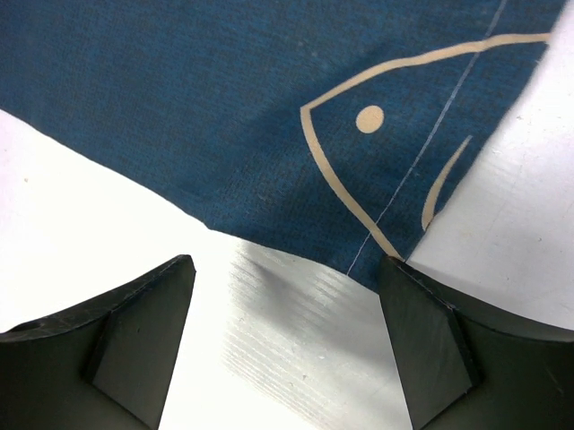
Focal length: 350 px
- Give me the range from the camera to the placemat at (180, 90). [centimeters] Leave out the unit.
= 17.8
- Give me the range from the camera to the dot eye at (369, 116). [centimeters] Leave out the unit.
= 14.7
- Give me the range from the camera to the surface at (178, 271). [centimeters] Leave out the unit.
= 12.8
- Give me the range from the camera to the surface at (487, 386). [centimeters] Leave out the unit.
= 6.7
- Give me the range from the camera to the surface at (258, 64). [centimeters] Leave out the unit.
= 16.2
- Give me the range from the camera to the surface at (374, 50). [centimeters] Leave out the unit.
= 14.4
